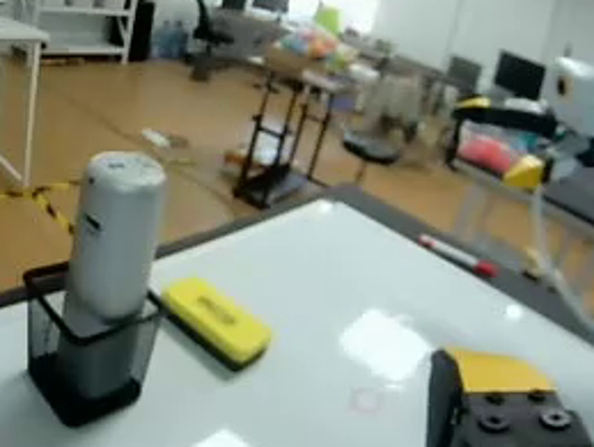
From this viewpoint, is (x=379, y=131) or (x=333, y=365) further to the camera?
(x=379, y=131)

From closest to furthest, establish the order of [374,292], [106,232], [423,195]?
[106,232] < [374,292] < [423,195]

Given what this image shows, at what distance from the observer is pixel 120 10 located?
4.31 meters

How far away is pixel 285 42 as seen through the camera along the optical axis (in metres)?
2.29

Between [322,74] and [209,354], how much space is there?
2.00 metres

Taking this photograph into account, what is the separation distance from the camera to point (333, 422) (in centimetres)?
40.6

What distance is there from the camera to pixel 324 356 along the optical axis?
482 mm

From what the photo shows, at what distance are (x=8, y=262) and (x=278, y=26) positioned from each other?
4731 mm

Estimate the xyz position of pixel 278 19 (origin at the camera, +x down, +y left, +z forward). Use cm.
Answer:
(-248.8, 14.2, 564.1)

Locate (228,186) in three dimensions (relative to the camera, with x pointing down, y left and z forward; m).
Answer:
(-0.205, 0.385, 2.703)

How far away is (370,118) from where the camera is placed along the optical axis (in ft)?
12.90

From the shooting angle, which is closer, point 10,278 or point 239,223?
point 239,223

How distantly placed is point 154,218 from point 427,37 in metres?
5.23

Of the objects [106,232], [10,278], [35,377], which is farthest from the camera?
[10,278]

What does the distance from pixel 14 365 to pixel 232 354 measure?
18.4 centimetres

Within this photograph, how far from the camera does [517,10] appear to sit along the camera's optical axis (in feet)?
14.19

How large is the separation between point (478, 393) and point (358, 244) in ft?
2.10

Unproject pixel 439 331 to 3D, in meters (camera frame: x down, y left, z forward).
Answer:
(0.135, -0.182, 0.582)

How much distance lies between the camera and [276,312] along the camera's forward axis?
52.0 cm

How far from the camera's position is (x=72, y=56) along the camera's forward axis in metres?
4.37

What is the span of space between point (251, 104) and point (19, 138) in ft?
8.04

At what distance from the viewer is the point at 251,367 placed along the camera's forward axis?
436 millimetres
